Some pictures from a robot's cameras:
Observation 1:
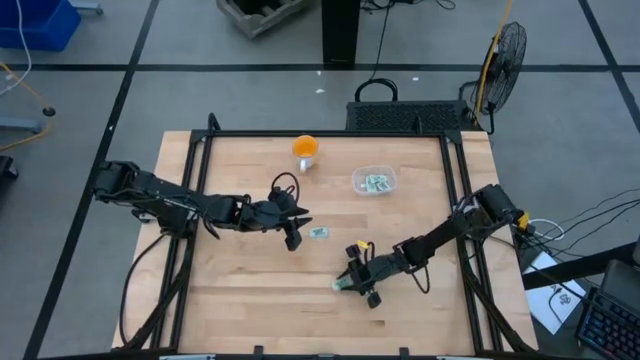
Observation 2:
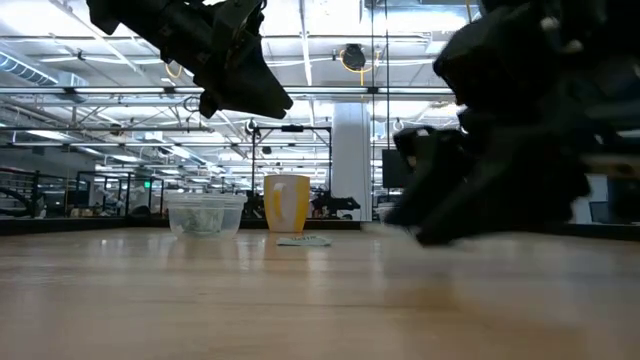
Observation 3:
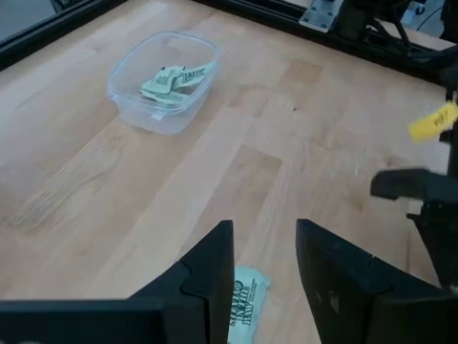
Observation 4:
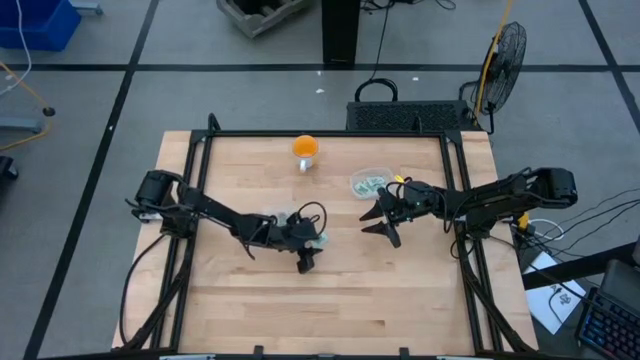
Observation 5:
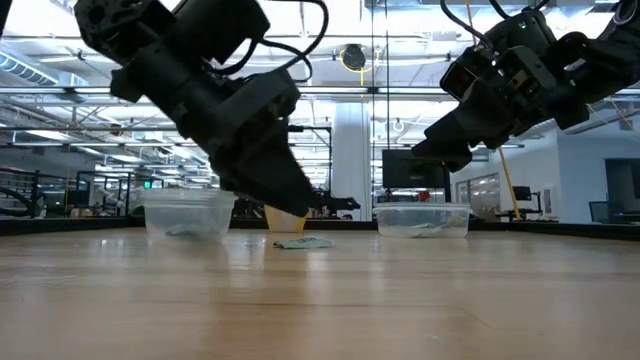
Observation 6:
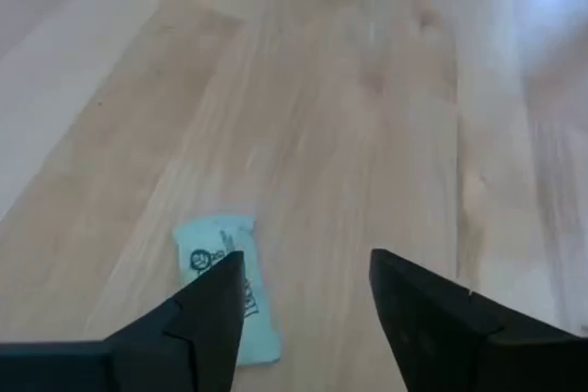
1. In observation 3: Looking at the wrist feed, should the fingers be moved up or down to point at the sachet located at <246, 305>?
down
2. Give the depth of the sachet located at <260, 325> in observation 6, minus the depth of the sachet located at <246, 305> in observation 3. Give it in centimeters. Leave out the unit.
-11
